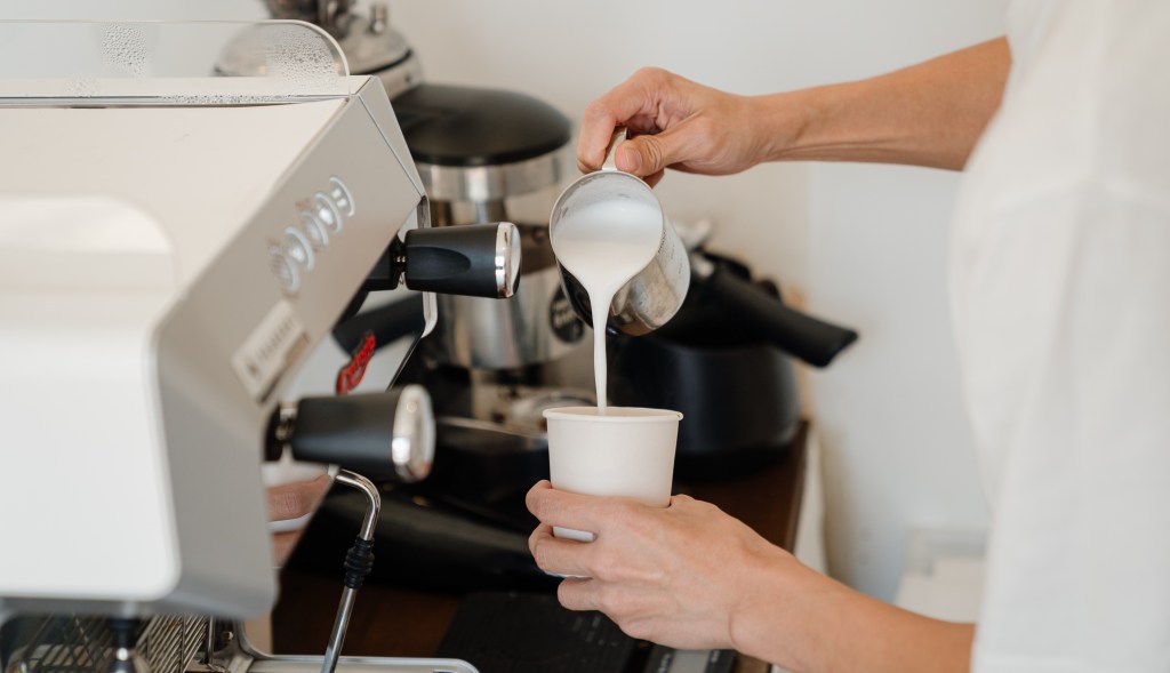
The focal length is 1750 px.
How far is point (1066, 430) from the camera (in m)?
0.924
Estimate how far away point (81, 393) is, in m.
0.774
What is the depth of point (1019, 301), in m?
0.915
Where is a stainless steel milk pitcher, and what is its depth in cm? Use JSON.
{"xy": [647, 282], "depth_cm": 115.5}
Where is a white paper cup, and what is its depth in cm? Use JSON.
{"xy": [612, 454], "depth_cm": 104.0}
